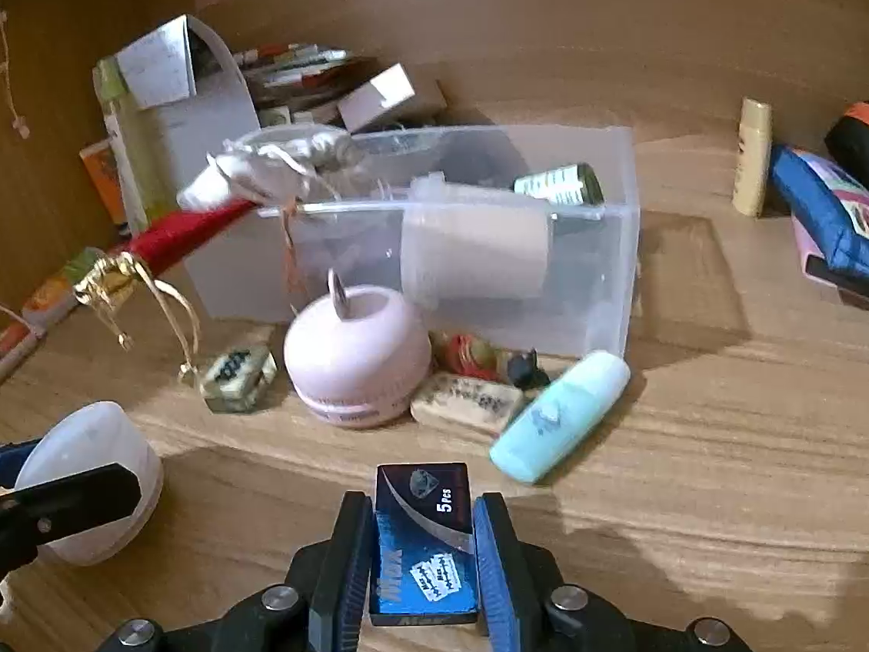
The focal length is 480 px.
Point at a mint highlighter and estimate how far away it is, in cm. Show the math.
Location: (561, 414)
Opposite edges: (540, 392), (587, 439)
Apparent size = √((587 - 540)² + (439 - 392)²) = 66 px
Real size ≈ 2.5 cm
Depth = focal length × real size / apparent size = 480 × 2.5 / 66 = 18.2 cm
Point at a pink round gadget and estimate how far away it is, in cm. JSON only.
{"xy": [357, 358], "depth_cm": 17.7}
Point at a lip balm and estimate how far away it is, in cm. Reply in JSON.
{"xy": [753, 158], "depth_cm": 27.7}
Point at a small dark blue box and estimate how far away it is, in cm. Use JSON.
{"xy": [424, 541], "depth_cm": 11.3}
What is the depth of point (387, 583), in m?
0.105
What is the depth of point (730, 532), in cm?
13.1
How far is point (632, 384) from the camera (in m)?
0.193
